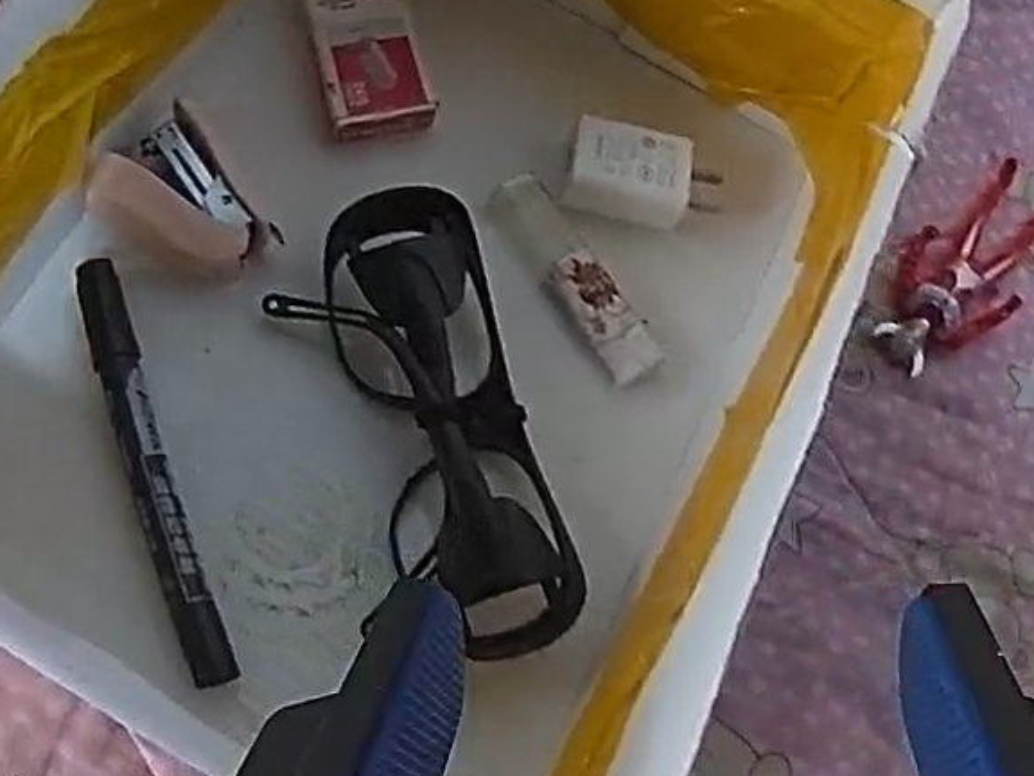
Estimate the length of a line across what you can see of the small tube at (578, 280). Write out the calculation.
Actual size ≈ 8.1 cm
Edges: (512, 180), (642, 376)
Apparent size = √((642 - 512)² + (376 - 180)²) = 235 px
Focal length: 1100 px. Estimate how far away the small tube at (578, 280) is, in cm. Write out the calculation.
Depth = focal length × actual size / apparent size = 1100 × 8.1 / 235 = 37.9 cm
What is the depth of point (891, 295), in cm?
42.5
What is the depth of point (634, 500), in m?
0.35
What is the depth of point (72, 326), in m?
0.31
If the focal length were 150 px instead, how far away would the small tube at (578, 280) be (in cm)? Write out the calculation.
Depth = focal length × actual size / apparent size = 150 × 8.1 / 235 = 5.2 cm
